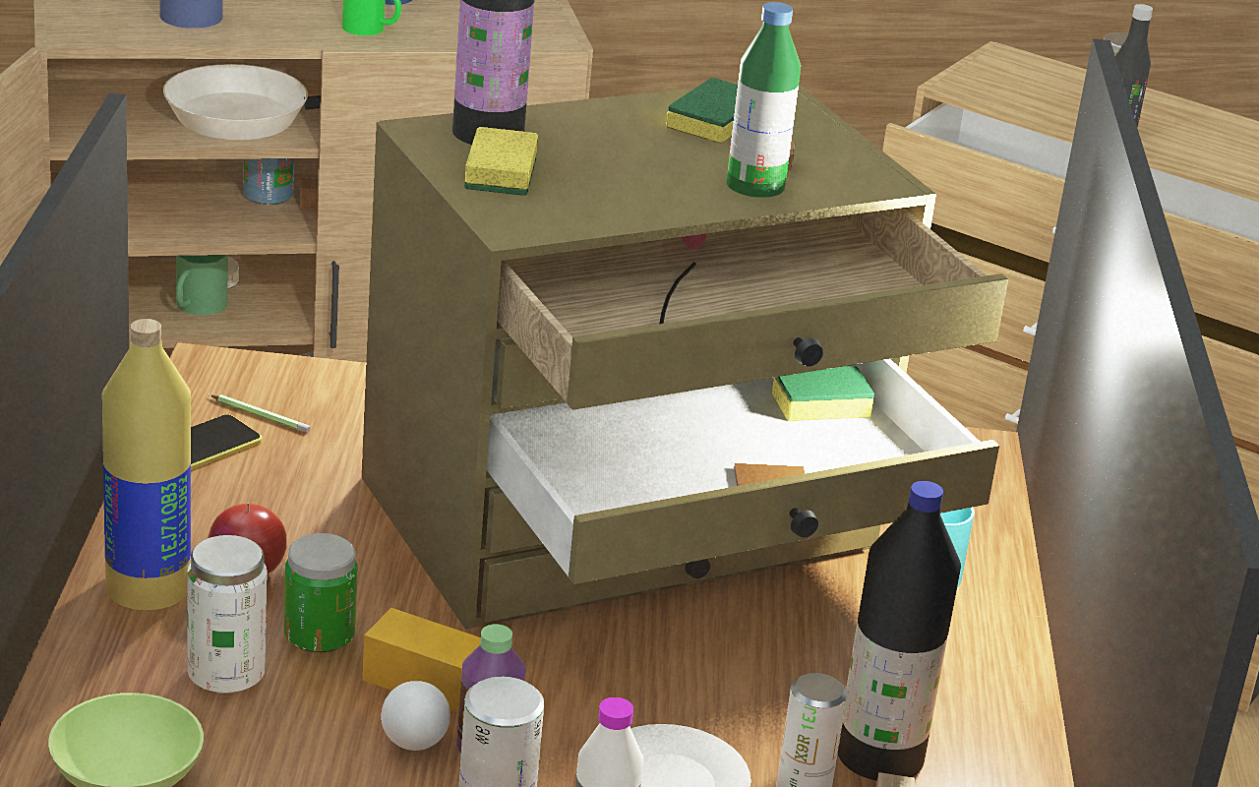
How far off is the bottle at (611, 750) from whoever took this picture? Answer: 2.16 m
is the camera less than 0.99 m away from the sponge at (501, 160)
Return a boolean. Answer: false
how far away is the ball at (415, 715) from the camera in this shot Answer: 2.34 m
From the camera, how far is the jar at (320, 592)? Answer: 2.46 m
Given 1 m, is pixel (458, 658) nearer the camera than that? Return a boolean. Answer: false
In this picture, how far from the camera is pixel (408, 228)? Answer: 2.55 m
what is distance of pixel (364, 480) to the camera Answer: 2.80 m
